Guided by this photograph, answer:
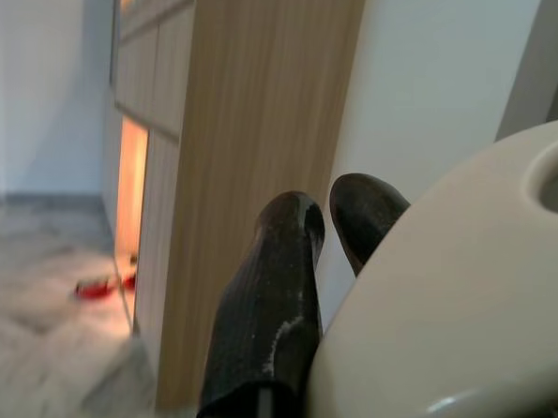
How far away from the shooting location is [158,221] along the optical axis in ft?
3.429

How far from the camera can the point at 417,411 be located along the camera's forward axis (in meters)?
0.070

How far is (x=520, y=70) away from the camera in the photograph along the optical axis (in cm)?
66.3

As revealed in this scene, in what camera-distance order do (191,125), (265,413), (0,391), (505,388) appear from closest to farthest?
(505,388)
(265,413)
(191,125)
(0,391)

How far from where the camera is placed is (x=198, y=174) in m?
0.886

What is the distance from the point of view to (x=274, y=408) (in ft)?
0.287

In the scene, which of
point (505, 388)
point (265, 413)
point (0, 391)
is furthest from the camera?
point (0, 391)

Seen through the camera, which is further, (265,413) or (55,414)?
(55,414)

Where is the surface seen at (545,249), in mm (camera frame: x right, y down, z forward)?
(49, 7, 70)

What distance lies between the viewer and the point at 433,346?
7.4 centimetres

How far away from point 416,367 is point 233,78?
0.855 metres

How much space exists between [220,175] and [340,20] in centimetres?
49.4

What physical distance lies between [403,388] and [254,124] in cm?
86.8

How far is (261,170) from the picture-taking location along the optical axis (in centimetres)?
95.2

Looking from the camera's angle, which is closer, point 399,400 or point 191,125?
point 399,400

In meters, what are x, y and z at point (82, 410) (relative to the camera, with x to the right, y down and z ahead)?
(-0.531, 0.545, 1.029)

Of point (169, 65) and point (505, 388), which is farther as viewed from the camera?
point (169, 65)

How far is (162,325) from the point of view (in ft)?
3.222

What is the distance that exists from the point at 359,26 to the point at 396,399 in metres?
1.042

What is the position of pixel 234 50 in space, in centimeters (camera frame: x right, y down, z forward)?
(-10.0, -35.9, 84.1)

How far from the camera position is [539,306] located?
0.214ft

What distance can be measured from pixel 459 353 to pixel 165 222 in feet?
3.168
